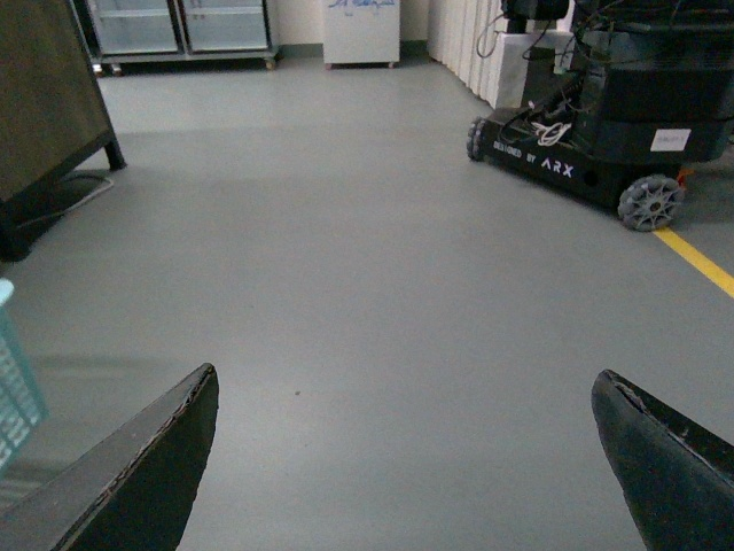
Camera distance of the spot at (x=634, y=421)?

8.6 cm

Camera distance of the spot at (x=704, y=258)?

113.6 cm

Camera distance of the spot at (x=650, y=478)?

8.2 cm

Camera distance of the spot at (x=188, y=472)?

8.6 cm

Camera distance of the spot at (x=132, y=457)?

7.1 cm

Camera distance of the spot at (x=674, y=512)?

7.7 cm

